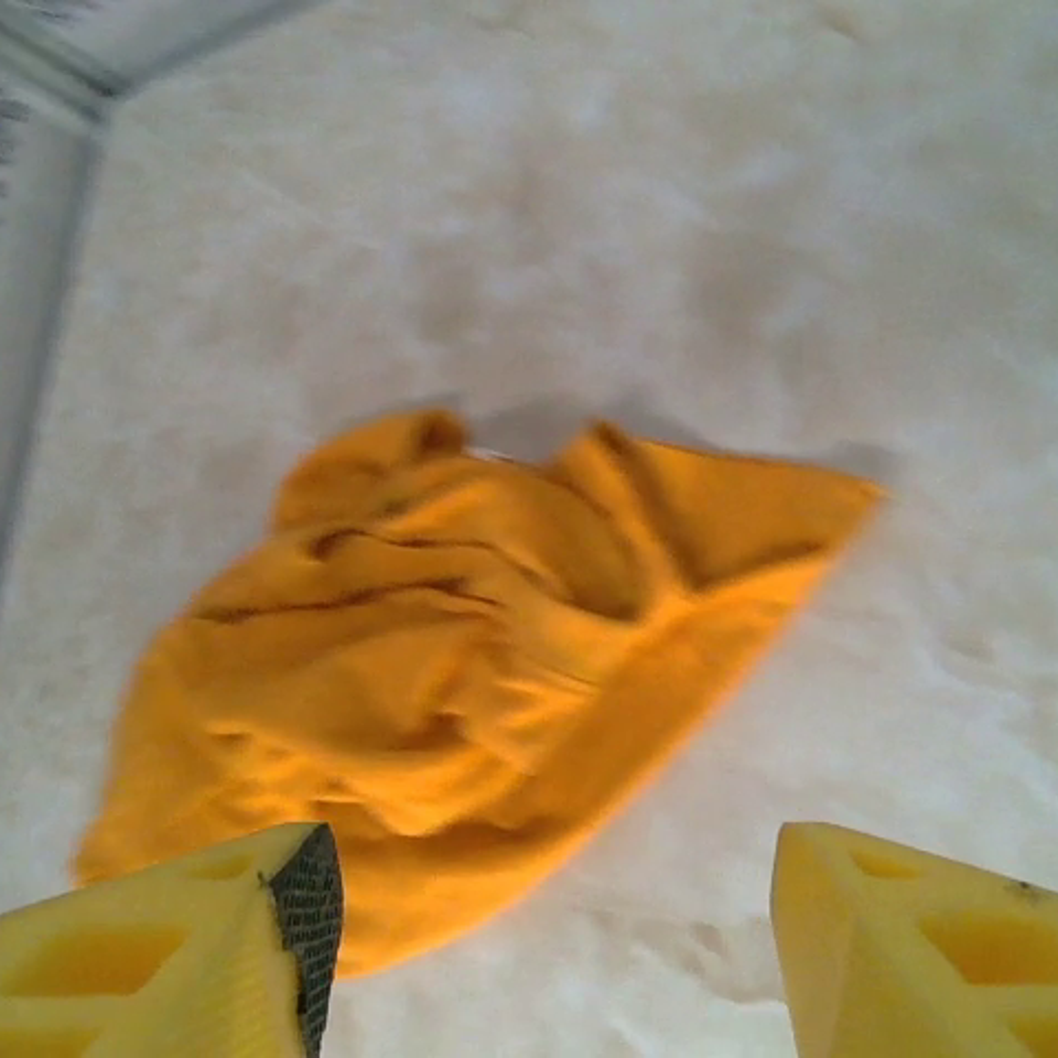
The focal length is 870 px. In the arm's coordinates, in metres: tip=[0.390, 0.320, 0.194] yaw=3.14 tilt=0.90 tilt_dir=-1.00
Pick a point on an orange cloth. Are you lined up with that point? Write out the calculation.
Orange cloth: pixel (463, 649)
Where the gripper would land, going straight down: (922, 809)
Offset right in the image: about -0.125 m
Offset up in the image: about 0.050 m
Image right, in the arm's axes = (cos(yaw), sin(yaw)) = (cos(3.14), sin(3.14)) = (-1.000, 0.002)
Image up, in the arm's axes = (-sin(yaw), cos(yaw)) = (-0.002, -1.000)
Move = offset right * image right + offset up * image up = -0.125 * (-1.000, 0.002) + 0.050 * (-0.002, -1.000) = (0.125, -0.050) m
Goal = tip + move = (0.390, 0.320) + (0.125, -0.050) = (0.515, 0.270) m
Distance to move = sqrt(0.125^2 + (-0.050)^2) = 0.135 m
Lined up (within 0.02 m)? 0.135 >= 0.02, so no
